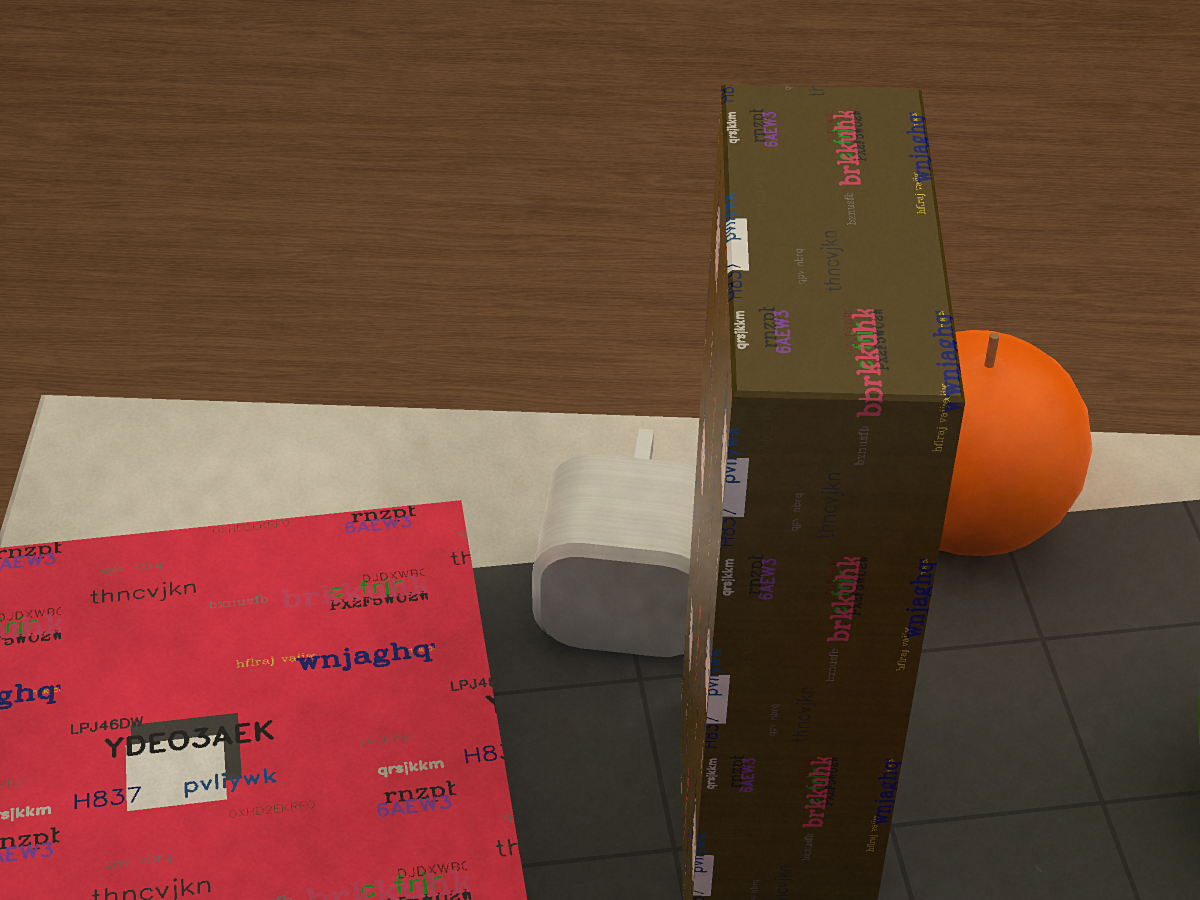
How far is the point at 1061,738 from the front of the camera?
58.1 centimetres

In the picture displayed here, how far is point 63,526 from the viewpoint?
0.629 meters

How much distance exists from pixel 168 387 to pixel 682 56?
25.99 inches

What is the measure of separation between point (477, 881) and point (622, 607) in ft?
0.317

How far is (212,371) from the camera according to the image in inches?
76.53

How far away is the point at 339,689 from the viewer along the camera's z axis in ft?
1.804

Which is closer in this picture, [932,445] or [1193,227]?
[932,445]

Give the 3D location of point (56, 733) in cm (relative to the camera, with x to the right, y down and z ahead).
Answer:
(-12.7, 6.6, 53.9)

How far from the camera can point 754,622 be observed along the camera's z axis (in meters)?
0.429

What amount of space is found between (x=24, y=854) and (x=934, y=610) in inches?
9.55

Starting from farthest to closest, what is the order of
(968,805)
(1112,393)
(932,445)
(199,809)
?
(1112,393) → (968,805) → (199,809) → (932,445)

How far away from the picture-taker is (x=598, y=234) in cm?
208.2

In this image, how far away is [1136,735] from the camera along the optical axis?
58.2 centimetres

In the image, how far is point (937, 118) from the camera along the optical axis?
2.216 meters

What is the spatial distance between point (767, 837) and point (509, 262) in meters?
1.600

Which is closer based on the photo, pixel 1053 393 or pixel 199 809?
pixel 199 809

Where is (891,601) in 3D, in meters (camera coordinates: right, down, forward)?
(0.054, 0.028, 0.424)
